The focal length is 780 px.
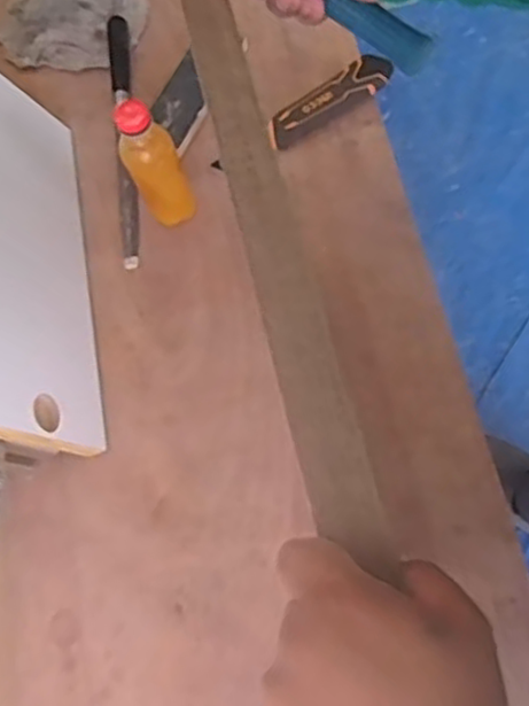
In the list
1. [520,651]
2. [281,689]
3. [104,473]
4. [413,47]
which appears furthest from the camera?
[104,473]

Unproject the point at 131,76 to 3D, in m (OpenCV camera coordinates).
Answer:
(-0.158, -0.331, 0.913)

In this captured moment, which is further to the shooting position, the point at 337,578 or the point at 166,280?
the point at 166,280

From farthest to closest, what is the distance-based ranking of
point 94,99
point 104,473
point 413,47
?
point 94,99
point 104,473
point 413,47

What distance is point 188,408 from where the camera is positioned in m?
0.789

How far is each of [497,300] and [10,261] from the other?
37.99 inches

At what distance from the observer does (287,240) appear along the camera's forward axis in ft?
1.281

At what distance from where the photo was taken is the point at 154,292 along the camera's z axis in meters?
0.829

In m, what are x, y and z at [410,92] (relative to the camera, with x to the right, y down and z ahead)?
(0.308, -0.551, 1.577)

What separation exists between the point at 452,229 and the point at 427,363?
758mm

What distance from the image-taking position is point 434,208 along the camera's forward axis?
1.473 m

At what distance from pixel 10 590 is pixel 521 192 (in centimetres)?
115.0

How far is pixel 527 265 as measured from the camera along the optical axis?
1.429 metres

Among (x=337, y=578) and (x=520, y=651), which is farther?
(x=520, y=651)

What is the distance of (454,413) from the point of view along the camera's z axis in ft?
2.476

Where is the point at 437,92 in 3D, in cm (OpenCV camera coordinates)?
(36.9, -55.6, 158.9)

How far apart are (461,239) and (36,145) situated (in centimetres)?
89.1

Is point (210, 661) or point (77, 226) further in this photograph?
point (77, 226)

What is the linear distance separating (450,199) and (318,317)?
1.182 metres

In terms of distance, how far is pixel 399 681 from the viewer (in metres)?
0.281

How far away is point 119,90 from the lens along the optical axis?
0.890 m

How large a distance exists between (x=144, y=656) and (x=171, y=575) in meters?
0.068

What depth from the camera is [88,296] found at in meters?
0.820
